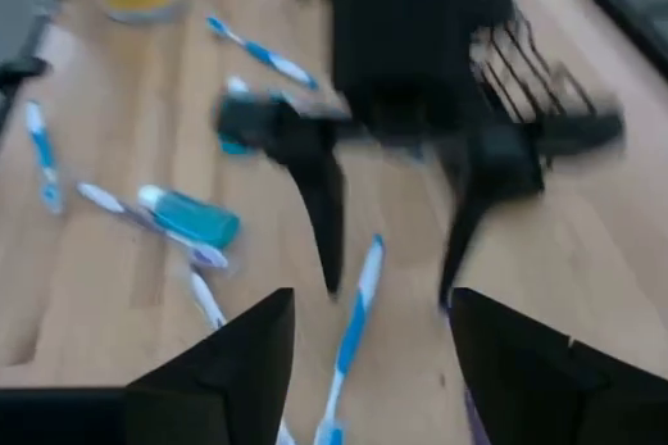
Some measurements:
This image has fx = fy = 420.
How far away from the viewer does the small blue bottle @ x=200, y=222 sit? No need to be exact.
35 cm
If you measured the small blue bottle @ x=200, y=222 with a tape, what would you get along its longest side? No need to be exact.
9 cm
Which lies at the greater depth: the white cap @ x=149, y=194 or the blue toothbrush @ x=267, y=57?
the blue toothbrush
